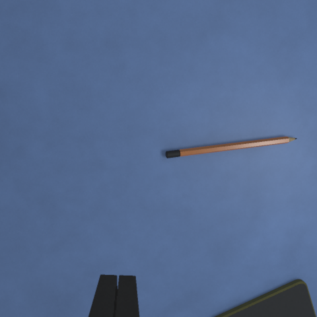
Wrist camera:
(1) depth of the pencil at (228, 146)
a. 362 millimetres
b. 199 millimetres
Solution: a
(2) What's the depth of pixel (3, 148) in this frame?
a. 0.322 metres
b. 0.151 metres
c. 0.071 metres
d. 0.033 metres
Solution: a
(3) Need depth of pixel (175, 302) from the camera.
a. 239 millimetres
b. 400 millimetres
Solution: b
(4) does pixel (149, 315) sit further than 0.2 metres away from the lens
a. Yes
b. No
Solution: a
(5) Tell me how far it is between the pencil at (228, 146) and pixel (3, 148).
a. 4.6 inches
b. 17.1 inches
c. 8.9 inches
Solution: c
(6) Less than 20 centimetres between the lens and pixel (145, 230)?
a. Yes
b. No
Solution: b
